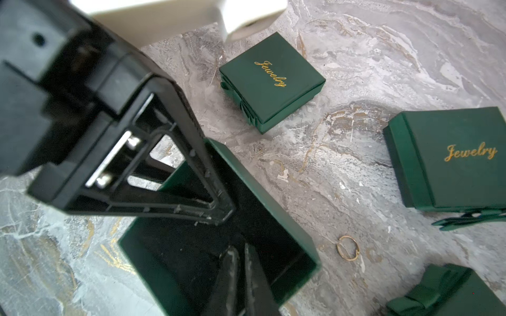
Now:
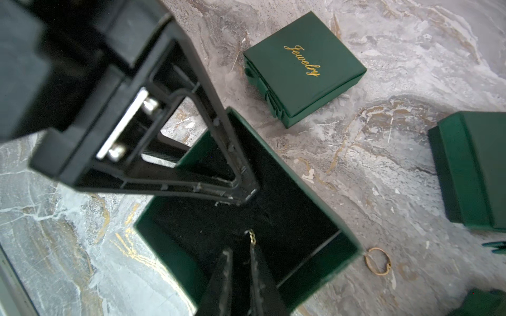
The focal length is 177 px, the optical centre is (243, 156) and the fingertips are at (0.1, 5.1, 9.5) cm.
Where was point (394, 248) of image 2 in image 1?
[361, 235]
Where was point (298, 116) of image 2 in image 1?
[269, 122]
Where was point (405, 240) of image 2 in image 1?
[370, 227]
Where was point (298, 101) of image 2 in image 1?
[268, 109]
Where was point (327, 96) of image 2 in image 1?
[293, 103]
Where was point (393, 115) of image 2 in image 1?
[353, 118]
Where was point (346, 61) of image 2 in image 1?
[308, 73]
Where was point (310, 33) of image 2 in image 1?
[276, 50]
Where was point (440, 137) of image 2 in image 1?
[391, 134]
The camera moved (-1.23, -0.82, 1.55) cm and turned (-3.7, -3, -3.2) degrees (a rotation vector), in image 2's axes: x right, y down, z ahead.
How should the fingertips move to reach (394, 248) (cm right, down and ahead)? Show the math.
In image 1: (361, 235)
Lens distortion: small
Corrected for the turn = (361, 235) rotated by (3.7, 3, 3.2) degrees = (367, 231)
Parallax in x = 367 - 394 = -27 px
Pixels from centre = 367 - 243 = 124 px
Depth = (focal length * move right - pixels from centre * move ahead) / parallax = (177 * (-1.23) - 124 * 1.55) / (-27) = (-217.71 - 192.2) / (-27) = -409.91 / (-27) = 15.2 cm
Right of the camera ≈ 13.1 cm
Down from the camera ≈ 7.5 cm
Offset = (right, down, depth) - fingertips = (13.1, 7.5, 15.2) - (0.1, 5.1, 9.5) = (13.0, 2.4, 5.7) cm
Between the fingers? no
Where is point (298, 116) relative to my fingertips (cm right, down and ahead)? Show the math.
In image 1: (269, 122)
Lens distortion: small
Corrected for the turn = (269, 122) rotated by (3.7, 3, 3.2) degrees = (281, 111)
Parallax in x = 281 - 298 = -17 px
Pixels from centre = 281 - 243 = 38 px
Depth = (focal length * move right - pixels from centre * move ahead) / parallax = (177 * (-1.23) - 38 * 1.55) / (-17) = (-217.71 - 58.9) / (-17) = -276.61 / (-17) = 16.3 cm
Right of the camera ≈ 5.1 cm
Down from the camera ≈ -3.4 cm
Offset = (right, down, depth) - fingertips = (5.1, -3.4, 16.3) - (0.1, 5.1, 9.5) = (5.0, -8.5, 6.8) cm
Between the fingers? no
